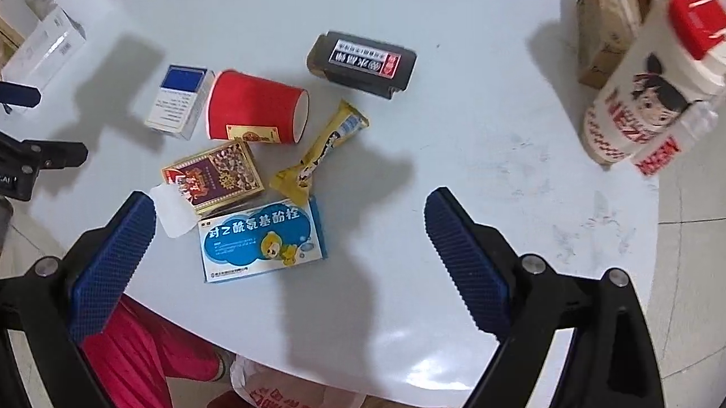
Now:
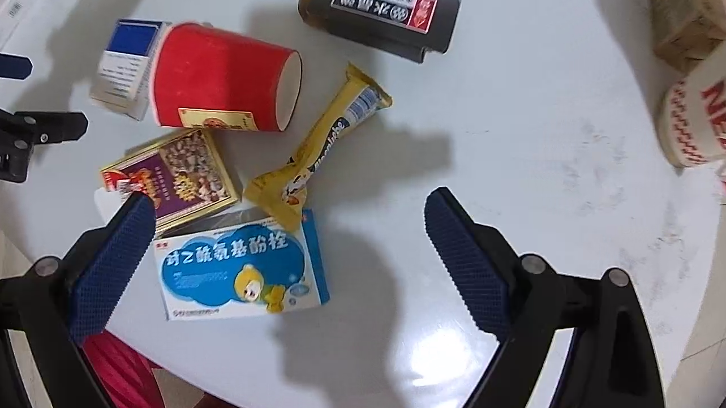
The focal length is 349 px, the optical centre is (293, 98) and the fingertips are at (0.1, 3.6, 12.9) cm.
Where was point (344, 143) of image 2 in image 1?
[336, 152]
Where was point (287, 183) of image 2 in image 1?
[300, 172]
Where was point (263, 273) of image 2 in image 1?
[281, 236]
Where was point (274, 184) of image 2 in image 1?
[291, 175]
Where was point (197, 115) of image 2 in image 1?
[239, 130]
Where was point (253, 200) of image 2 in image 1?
[276, 187]
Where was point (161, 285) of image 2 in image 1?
[203, 254]
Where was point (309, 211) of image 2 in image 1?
[313, 196]
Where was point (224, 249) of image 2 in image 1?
[254, 222]
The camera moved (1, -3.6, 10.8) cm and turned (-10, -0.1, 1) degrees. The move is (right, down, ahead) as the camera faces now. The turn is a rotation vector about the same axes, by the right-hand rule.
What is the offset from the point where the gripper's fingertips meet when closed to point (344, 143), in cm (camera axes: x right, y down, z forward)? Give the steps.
Same point in image 1: (336, 152)
Lens distortion: small
Without the rotation = (336, 152) rotated by (10, 0.1, -1) degrees = (337, 90)
Disparity in y = 90 - 143 = -53 px
Pixels from centre = 90 - 98 = -8 px
Depth = (focal length * move down - pixels from centre * move ahead) / disparity = (349 * (-3.6) - (-8) * 10.8) / (-53) = (-1256.4 - (-86.4)) / (-53) = -1170 / (-53) = 22.1 cm
Right of the camera = (x - centre x) * depth / focal length = (344 - 293) * 22.1 / 349 = 3.2 cm
Down from the camera = (y - centre y) * depth / focal length = (143 - 98) * 22.1 / 349 = 2.8 cm
Offset = (right, down, depth) - fingertips = (3.2, 2.8, 22.1) - (0.1, 3.6, 12.9) = (3.1, -0.8, 9.2) cm
Is that point where the fingertips would close? no
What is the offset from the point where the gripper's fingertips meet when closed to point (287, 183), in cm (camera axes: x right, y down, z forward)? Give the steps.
Same point in image 1: (300, 172)
Lens distortion: small
Without the rotation = (300, 172) rotated by (10, 0.1, -1) degrees = (301, 110)
Disparity in y = 110 - 183 = -73 px
Pixels from centre = 110 - 98 = 12 px
Depth = (focal length * move down - pixels from centre * move ahead) / disparity = (349 * (-3.6) - 12 * 10.8) / (-73) = (-1256.4 - 129.6) / (-73) = -1386 / (-73) = 19.0 cm
Right of the camera = (x - centre x) * depth / focal length = (287 - 293) * 19.0 / 349 = -0.3 cm
Down from the camera = (y - centre y) * depth / focal length = (183 - 98) * 19.0 / 349 = 4.6 cm
Offset = (right, down, depth) - fingertips = (-0.3, 4.6, 19.0) - (0.1, 3.6, 12.9) = (-0.4, 1.0, 6.1) cm
Is that point where the fingertips would close? no
